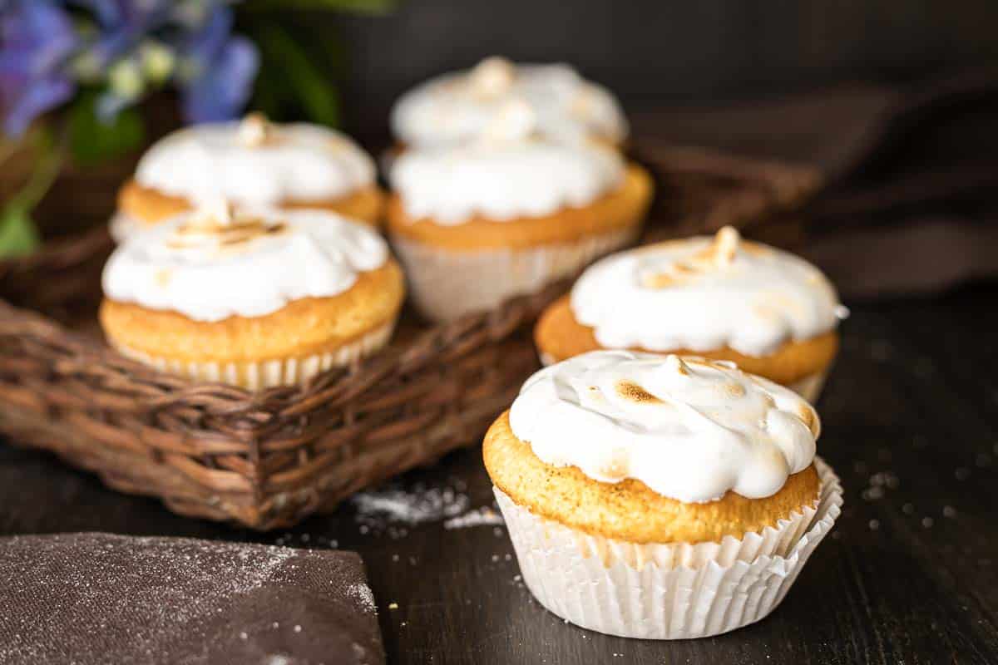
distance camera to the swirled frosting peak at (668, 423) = 37.0cm
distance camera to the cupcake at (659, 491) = 36.4cm
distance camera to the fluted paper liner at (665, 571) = 36.9cm
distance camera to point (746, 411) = 37.6cm
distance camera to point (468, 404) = 46.3cm
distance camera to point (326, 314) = 43.2cm
